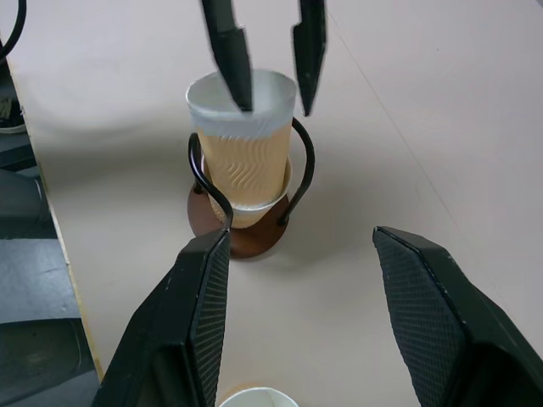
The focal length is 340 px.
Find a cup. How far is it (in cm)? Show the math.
Position in the image: (246, 146)
Edges: (197, 131), (289, 143)
Size in the image = √((289 - 197)² + (143 - 131)²) = 93 px
Physical size ≈ 6.3 cm
Distance = focal length · physical size / size in the image = 340 · 6.3 / 93 = 23.0 cm
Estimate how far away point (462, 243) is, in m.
0.383
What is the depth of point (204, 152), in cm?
23.4
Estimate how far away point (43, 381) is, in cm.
41.9
